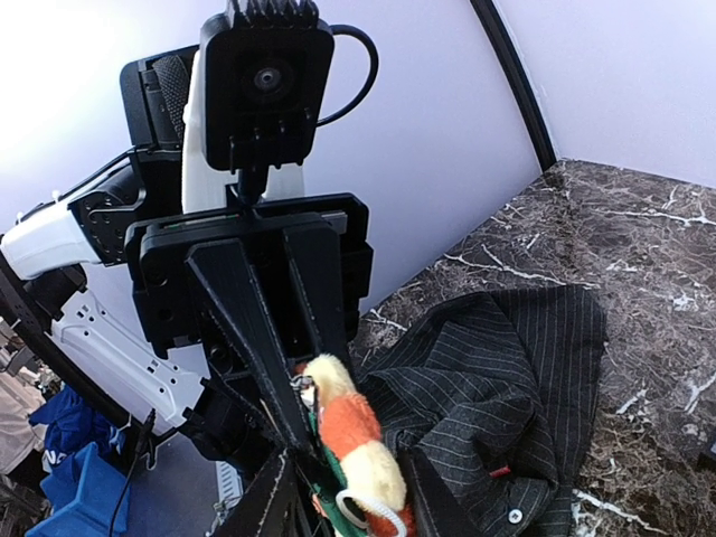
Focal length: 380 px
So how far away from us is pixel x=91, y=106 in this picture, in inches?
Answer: about 17.7 in
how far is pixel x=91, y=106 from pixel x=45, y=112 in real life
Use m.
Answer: about 0.082 m
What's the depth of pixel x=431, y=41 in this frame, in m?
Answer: about 0.593 m
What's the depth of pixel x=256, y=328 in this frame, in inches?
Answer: about 4.2 in
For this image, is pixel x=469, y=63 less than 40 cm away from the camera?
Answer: no
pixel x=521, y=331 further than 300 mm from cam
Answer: yes
